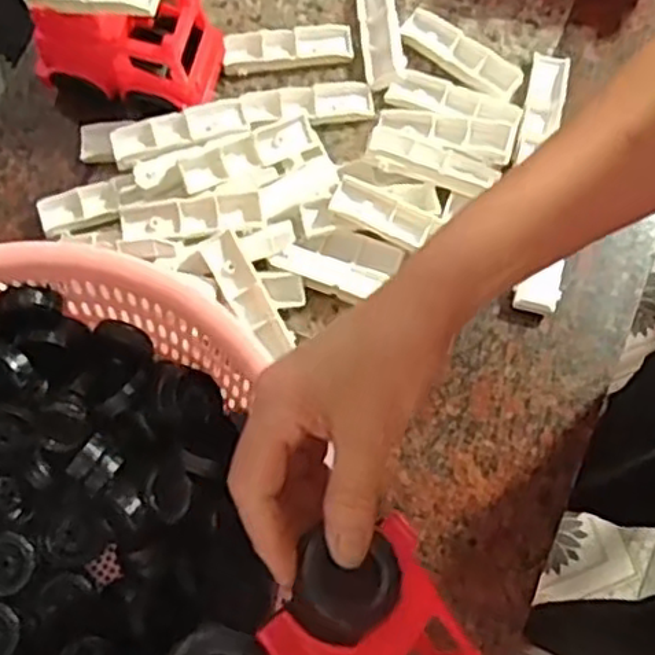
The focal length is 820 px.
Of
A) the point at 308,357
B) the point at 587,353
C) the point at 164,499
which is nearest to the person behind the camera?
the point at 308,357

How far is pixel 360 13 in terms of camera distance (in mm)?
732

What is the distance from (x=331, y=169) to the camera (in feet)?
2.221

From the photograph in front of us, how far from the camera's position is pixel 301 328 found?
665 millimetres

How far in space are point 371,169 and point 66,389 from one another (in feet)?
0.978

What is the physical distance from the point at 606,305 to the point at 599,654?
44.5 cm

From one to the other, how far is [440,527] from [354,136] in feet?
1.107

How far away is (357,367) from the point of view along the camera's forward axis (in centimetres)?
33.6

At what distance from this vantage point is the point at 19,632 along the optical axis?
56.8 centimetres

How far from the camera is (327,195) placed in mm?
659

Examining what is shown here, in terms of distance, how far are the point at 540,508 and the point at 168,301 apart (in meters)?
0.322

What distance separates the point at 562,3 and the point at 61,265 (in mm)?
501

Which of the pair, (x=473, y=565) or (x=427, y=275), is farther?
(x=473, y=565)

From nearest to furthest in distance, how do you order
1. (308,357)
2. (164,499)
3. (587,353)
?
1. (308,357)
2. (164,499)
3. (587,353)

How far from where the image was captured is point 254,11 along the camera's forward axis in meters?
0.737

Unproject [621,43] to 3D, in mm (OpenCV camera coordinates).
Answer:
(258, -250, 731)

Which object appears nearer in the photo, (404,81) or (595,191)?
(595,191)

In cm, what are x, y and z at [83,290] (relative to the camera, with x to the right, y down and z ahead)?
(-17.4, -2.6, 57.2)

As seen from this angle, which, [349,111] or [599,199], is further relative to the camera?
[349,111]

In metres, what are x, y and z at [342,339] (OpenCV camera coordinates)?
(0.006, 0.005, 0.337)

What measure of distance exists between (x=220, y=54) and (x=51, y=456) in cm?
37.0

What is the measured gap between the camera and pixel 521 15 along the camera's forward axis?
73.8 centimetres

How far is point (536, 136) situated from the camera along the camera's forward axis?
70.0 cm
